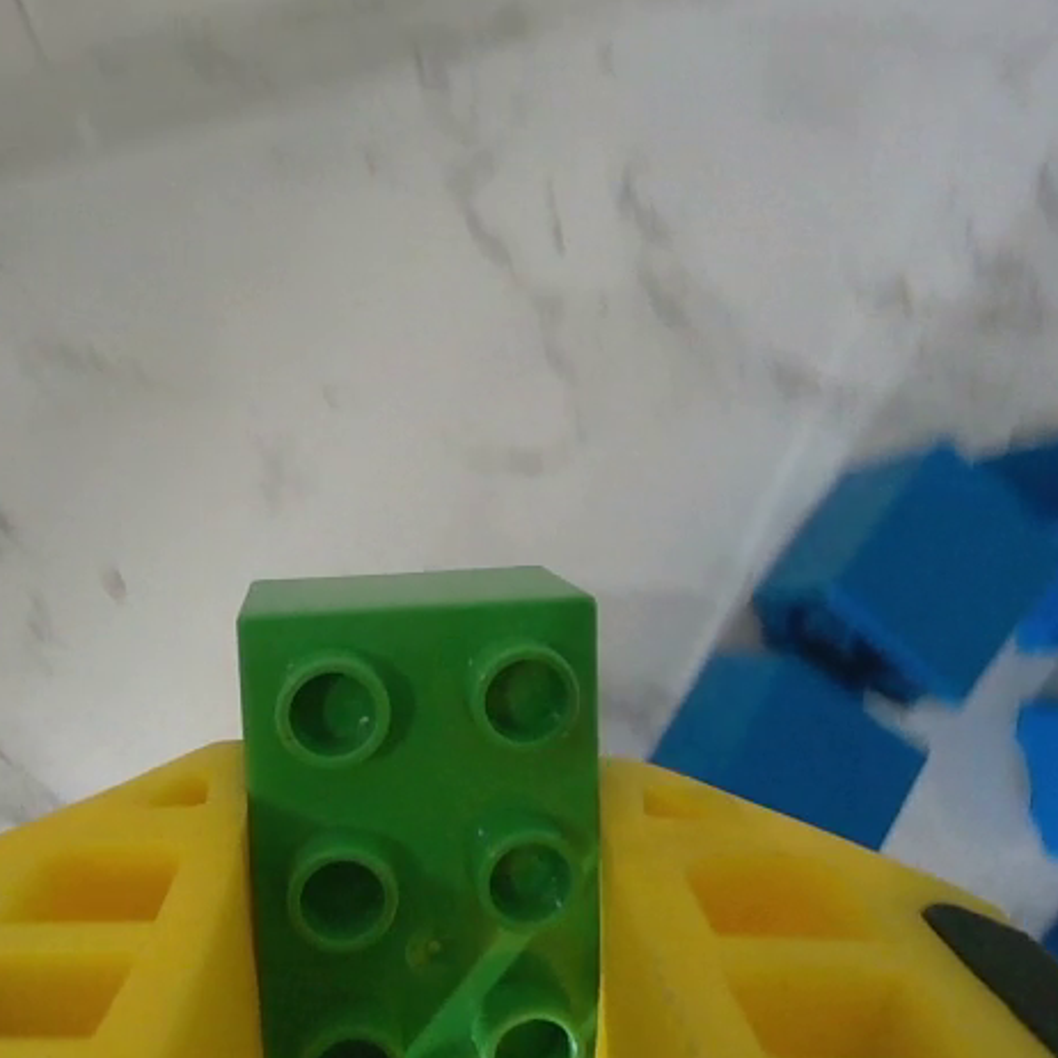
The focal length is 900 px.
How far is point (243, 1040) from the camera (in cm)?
7.2
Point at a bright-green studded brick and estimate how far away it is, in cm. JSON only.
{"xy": [420, 706], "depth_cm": 7.7}
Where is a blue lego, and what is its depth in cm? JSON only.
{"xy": [768, 729], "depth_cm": 15.3}
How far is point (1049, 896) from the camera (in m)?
0.188
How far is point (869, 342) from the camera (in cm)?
19.8
